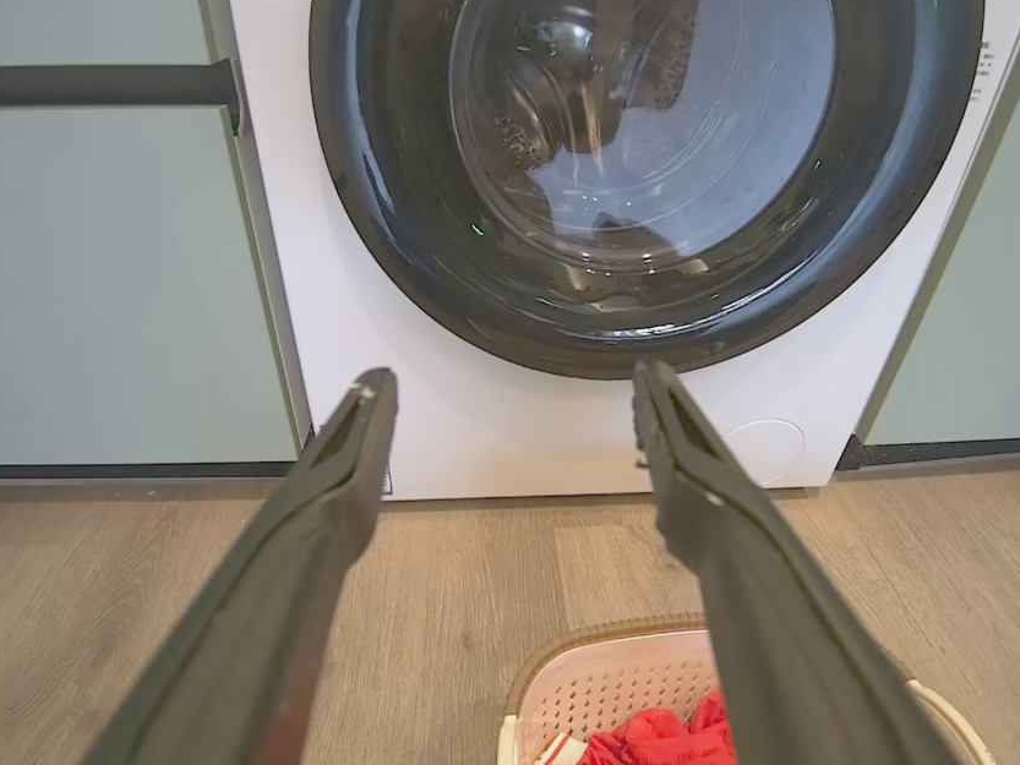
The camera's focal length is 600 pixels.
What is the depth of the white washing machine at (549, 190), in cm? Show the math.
True size ≈ 60.4 cm
Opposite edges: (266, 190), (958, 190)
Apparent size = 958 - 266 = 692 px
Distance = focal length × true size / apparent size = 600 × 60.4 / 692 = 52.4 cm
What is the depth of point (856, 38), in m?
0.45
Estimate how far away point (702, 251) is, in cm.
53.8
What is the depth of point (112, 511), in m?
0.71
